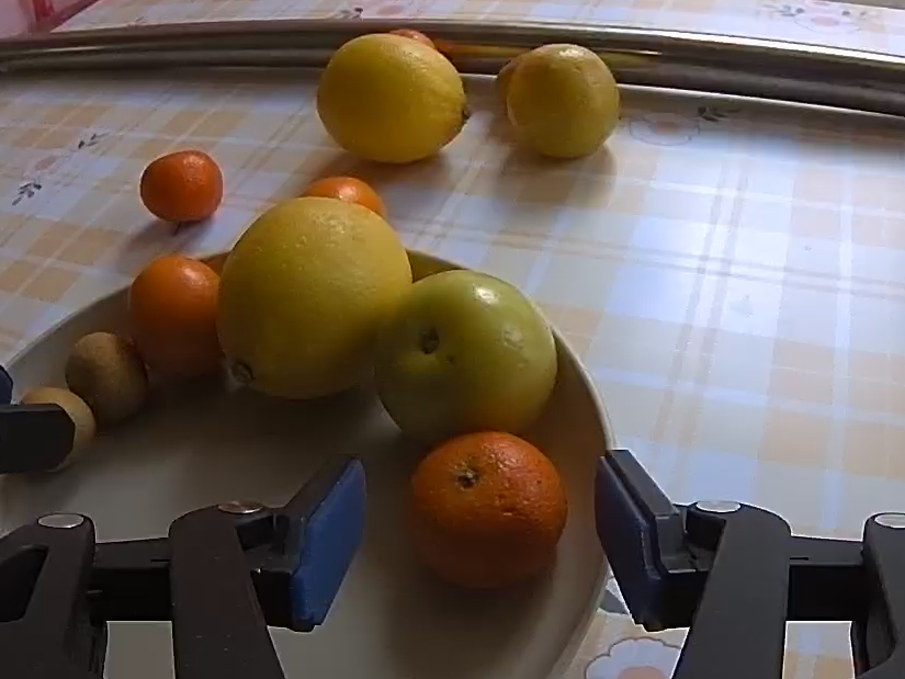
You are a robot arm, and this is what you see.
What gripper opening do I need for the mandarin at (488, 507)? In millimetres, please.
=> 36 millimetres
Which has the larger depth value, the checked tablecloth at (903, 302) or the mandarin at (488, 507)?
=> the checked tablecloth
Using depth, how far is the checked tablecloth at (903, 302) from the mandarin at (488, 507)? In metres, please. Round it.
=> 0.16 metres
